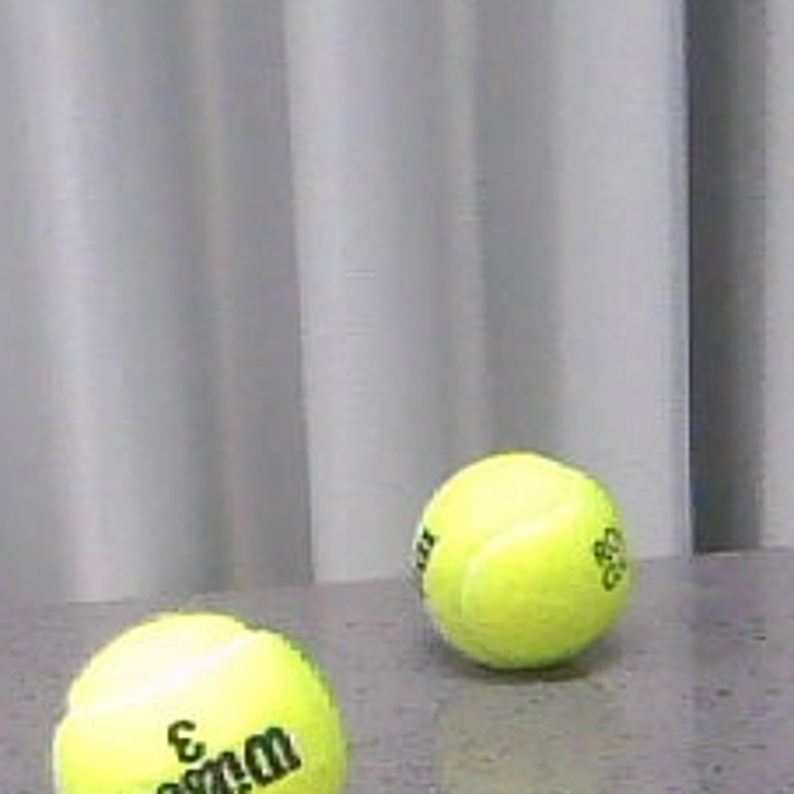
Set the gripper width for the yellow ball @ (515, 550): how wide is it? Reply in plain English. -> 6.5 centimeters, roughly.
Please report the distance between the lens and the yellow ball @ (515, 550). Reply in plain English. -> 51.4 centimeters.
